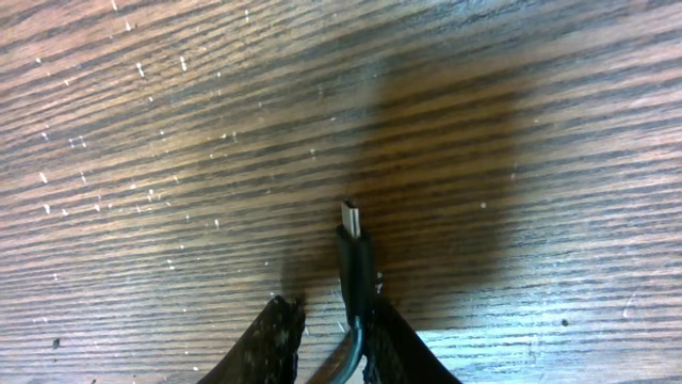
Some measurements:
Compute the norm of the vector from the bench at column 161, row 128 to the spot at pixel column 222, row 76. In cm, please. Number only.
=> 2.4
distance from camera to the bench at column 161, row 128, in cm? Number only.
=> 9.3
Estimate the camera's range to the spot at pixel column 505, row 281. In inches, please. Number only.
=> 3.4
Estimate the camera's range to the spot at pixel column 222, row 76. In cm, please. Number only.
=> 8.5
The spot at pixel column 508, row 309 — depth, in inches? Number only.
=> 3.5
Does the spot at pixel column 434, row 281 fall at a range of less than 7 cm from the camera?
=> No
